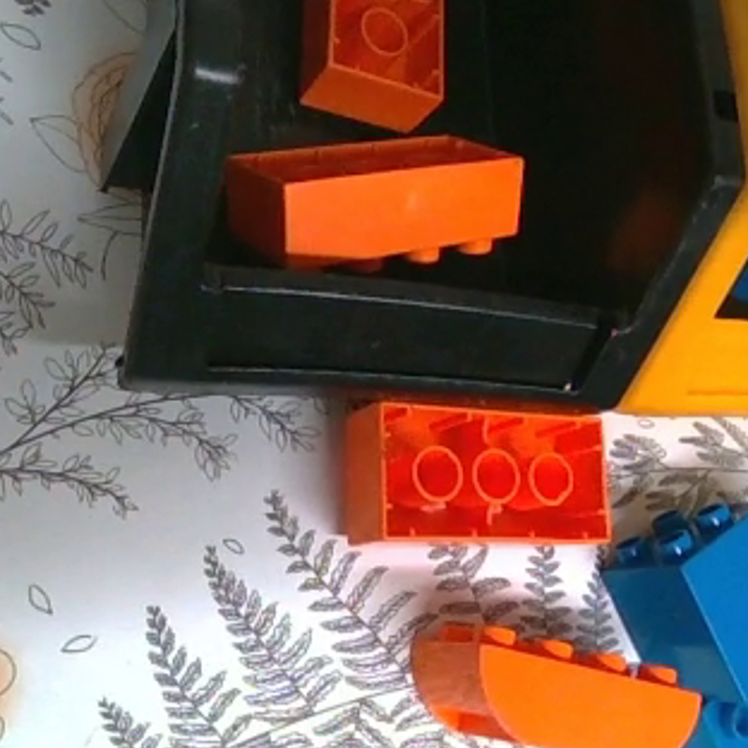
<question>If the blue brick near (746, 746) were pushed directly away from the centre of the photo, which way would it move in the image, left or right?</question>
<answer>right</answer>
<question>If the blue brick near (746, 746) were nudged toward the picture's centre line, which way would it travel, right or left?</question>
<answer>left</answer>
